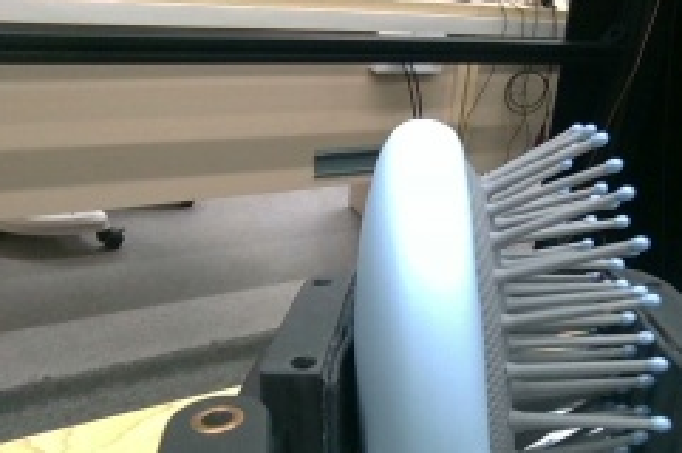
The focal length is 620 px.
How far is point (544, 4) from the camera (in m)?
1.51
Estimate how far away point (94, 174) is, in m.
1.20
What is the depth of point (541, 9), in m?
1.45
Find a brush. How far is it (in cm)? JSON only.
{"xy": [553, 414], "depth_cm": 8.2}
